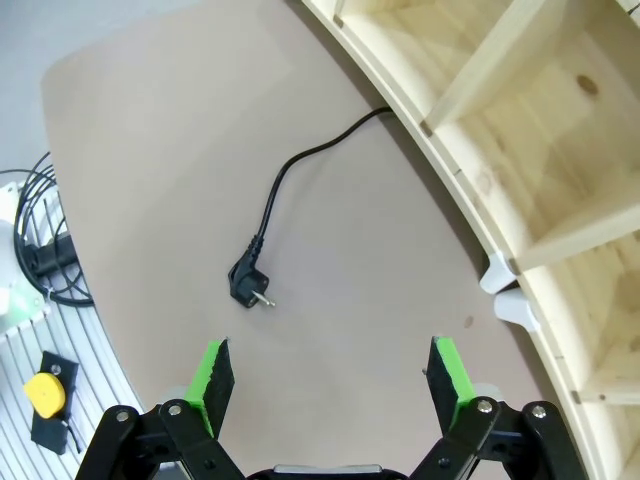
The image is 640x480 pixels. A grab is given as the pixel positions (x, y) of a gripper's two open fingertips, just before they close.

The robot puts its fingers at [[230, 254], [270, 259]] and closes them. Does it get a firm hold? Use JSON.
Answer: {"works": true}

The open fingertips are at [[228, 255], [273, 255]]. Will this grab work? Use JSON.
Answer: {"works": true}

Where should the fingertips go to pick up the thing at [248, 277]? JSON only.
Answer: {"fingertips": [[226, 258], [271, 255]]}

